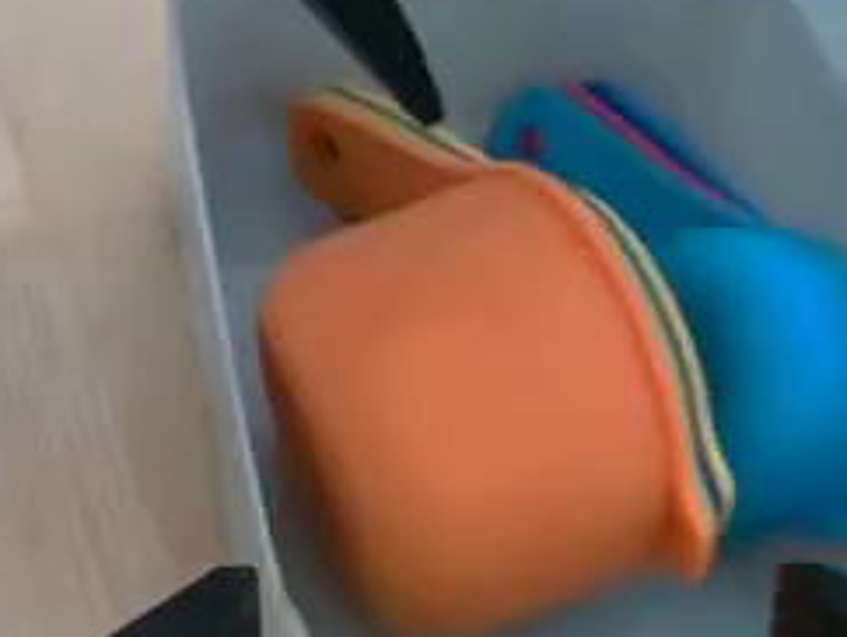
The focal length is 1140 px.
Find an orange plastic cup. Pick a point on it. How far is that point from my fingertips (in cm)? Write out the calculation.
Where the fingertips would meet: pixel (511, 611), depth ≈ 10.9 cm
Orange plastic cup: pixel (505, 463), depth ≈ 19.4 cm
Ahead = object depth − fingertip depth = 19.4 − 10.9 = 8.5 cm
Right of the fingertips ≈ 0.7 cm
Down from the fingertips ≈ -1.1 cm
Total distance = √(ahead² + right² + down²) = √(8.5² + 0.7² + (-1.1)²) = 8.6 cm
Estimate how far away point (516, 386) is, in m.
0.194
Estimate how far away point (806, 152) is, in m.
0.253
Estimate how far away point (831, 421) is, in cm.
22.5
